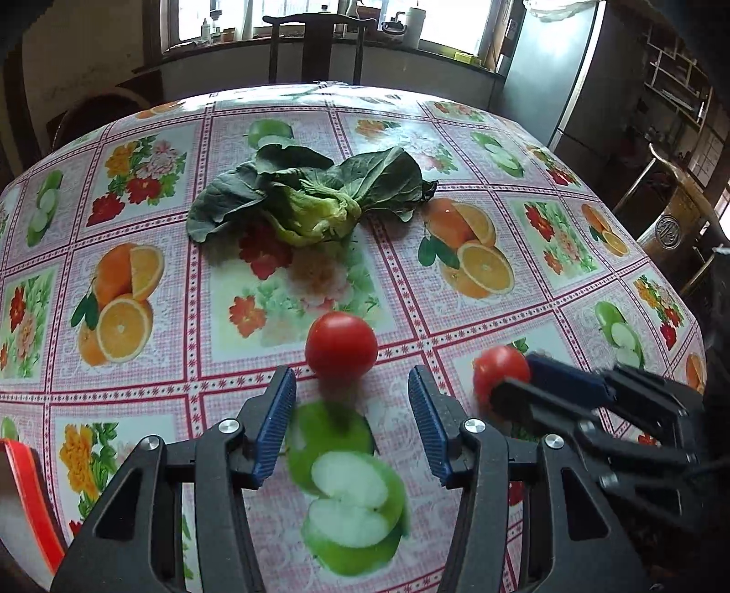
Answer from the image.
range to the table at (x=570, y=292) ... 185 mm.
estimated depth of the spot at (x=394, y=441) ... 119 mm.
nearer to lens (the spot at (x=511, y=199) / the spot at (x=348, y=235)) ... The spot at (x=348, y=235).
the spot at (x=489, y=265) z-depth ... 188 mm.
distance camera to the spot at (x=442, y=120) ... 276 mm.
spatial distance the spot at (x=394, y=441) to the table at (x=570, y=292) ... 193 mm.
